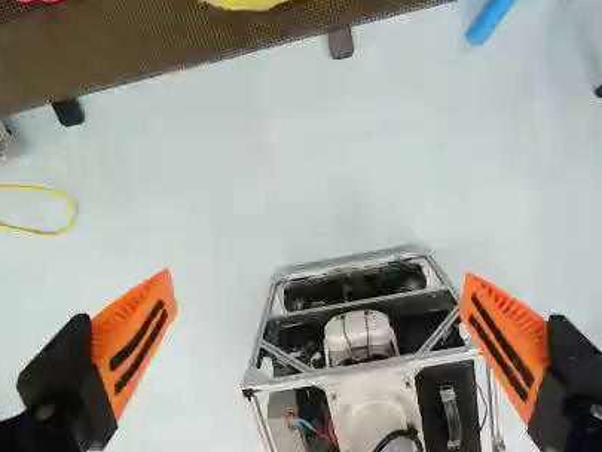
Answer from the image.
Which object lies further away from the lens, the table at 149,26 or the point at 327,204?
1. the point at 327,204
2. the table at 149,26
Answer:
1. the point at 327,204
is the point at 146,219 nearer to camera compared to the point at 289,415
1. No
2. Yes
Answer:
1. No
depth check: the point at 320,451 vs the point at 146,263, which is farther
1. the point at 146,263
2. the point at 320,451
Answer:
1. the point at 146,263
